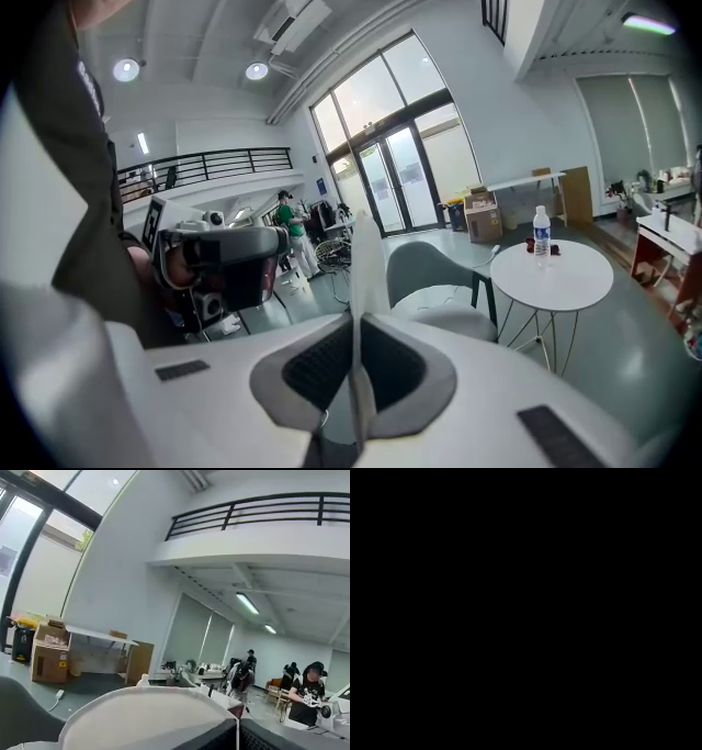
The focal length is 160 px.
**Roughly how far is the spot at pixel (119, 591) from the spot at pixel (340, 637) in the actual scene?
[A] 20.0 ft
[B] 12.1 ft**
[A] 20.0 ft

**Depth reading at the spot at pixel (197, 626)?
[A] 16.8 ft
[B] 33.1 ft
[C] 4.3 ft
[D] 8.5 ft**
[A] 16.8 ft

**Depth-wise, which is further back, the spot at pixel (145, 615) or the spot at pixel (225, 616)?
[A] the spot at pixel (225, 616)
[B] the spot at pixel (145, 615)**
[A] the spot at pixel (225, 616)

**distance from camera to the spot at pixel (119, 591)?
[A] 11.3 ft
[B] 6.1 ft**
[A] 11.3 ft

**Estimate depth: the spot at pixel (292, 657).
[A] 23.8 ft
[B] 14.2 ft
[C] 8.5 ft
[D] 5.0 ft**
[B] 14.2 ft

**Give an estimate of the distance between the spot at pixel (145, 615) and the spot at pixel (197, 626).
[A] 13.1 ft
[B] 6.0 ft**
[B] 6.0 ft

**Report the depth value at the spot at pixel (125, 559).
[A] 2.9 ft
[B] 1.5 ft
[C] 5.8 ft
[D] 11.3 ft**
[D] 11.3 ft

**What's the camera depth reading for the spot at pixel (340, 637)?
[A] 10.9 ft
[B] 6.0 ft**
[A] 10.9 ft

